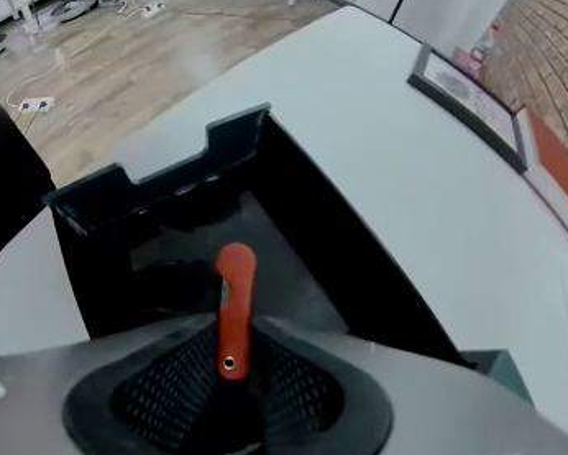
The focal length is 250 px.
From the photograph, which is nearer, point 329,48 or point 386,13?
point 329,48

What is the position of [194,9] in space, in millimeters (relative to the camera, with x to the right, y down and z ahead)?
(-612, -1644, 1342)

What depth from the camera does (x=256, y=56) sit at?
228 millimetres

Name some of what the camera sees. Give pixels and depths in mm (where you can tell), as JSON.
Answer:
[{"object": "utility knife", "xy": [233, 298]}, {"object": "open black box", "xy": [173, 214], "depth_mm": 152}]

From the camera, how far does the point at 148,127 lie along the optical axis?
16.5cm

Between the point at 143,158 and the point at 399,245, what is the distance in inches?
7.93

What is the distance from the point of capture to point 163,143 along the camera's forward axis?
0.16m

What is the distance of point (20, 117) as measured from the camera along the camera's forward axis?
70.0 centimetres

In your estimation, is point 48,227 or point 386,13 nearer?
point 48,227

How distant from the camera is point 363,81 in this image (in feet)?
0.83

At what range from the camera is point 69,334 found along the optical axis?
4.40 inches

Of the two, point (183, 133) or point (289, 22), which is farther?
point (289, 22)

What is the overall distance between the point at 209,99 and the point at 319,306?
187 millimetres

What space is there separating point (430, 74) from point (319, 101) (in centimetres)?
20.3

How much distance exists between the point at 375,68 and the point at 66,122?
4.046ft

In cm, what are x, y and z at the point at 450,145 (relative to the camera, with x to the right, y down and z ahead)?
(18.9, -8.5, 24.8)

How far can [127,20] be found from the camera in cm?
112.2

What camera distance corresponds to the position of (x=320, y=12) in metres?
1.79
